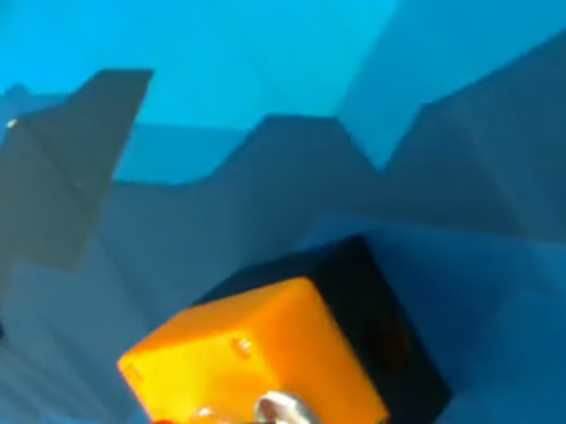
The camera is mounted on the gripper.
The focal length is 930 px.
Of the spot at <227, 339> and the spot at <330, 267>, the spot at <227, 339> is higher.
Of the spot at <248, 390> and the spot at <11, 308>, the spot at <11, 308> is lower.
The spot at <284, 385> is 62 mm above the work surface.
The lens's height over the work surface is 223 mm.
